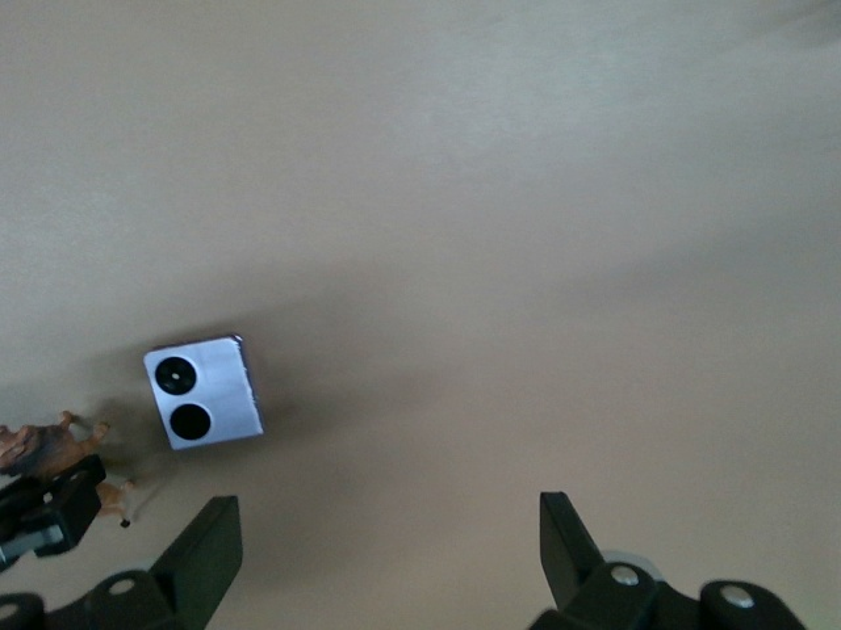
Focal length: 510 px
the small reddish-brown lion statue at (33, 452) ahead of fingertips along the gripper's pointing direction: 186 mm
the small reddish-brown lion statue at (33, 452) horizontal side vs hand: left
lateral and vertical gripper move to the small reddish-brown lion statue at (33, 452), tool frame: left 261 mm, down 57 mm
